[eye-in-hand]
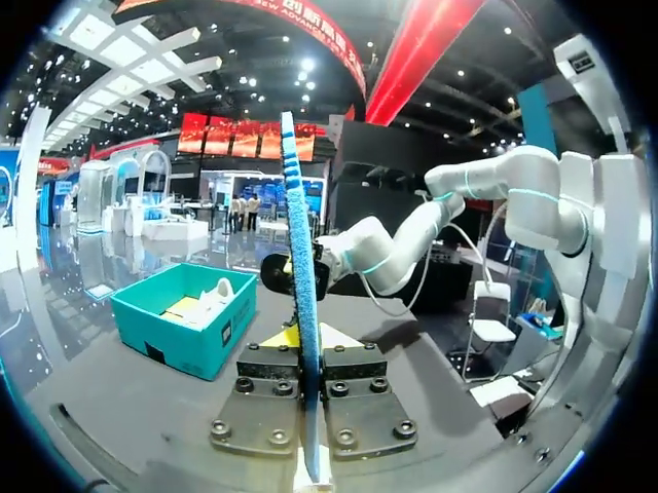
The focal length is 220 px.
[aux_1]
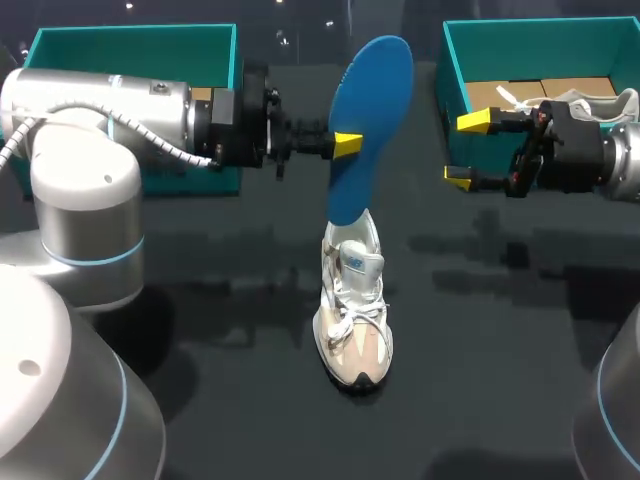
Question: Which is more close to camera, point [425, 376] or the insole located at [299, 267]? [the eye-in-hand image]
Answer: The insole located at [299, 267] sits closer.

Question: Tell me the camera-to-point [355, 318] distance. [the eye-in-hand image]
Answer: 2.5 ft, roughly.

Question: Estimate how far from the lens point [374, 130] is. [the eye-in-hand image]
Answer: Point [374, 130] sits about 7.1 ft away.

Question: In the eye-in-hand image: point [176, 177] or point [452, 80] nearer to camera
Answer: Point [452, 80] is closer to the camera.

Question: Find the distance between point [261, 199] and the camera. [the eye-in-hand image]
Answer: The camera is 20.2 ft from point [261, 199].

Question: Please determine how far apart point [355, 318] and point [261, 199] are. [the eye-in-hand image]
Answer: Just about 19.5 ft.

